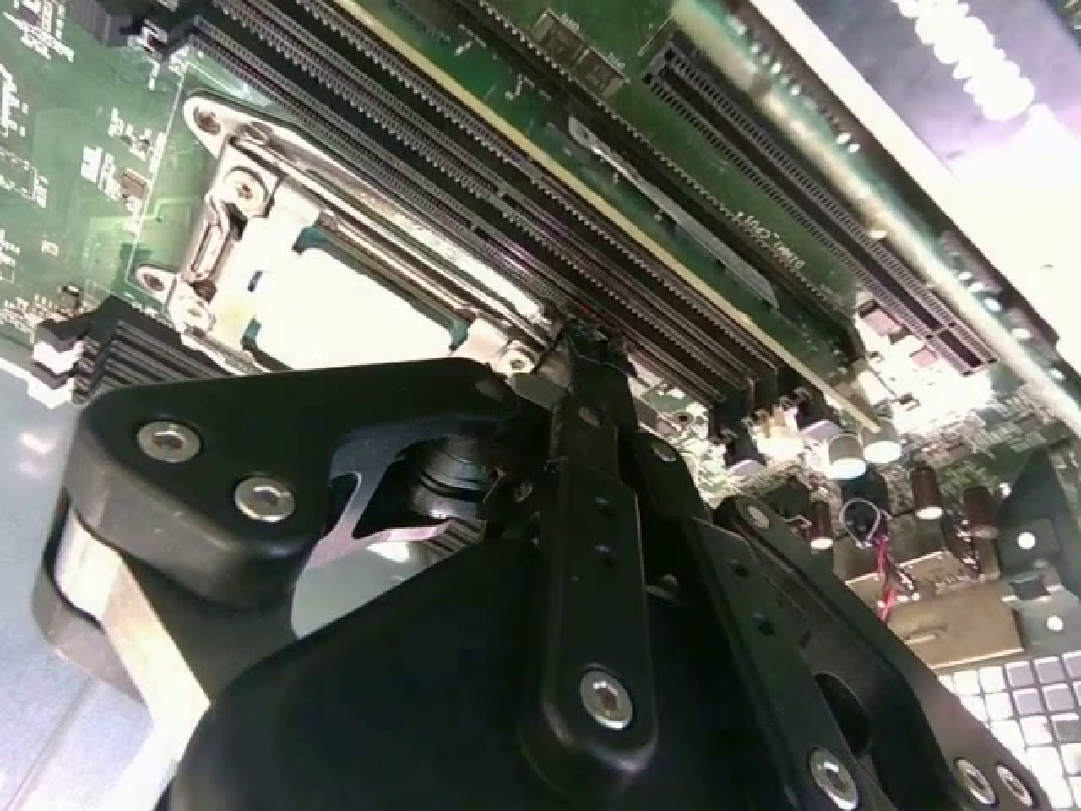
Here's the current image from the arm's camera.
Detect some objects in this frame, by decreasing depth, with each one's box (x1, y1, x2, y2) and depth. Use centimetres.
cylindrical capacitor: [807, 500, 834, 551], 17.9 cm
cylindrical capacitor: [963, 485, 1000, 541], 16.7 cm
cylindrical capacitor: [909, 465, 944, 522], 16.5 cm
cylindrical capacitor: [828, 431, 866, 482], 16.1 cm
cylindrical capacitor: [861, 417, 902, 465], 15.3 cm
green computer motherboard: [0, 0, 1059, 500], 14.8 cm
black expansion slot: [193, 0, 780, 402], 12.5 cm
black expansion slot: [645, 32, 993, 373], 10.1 cm

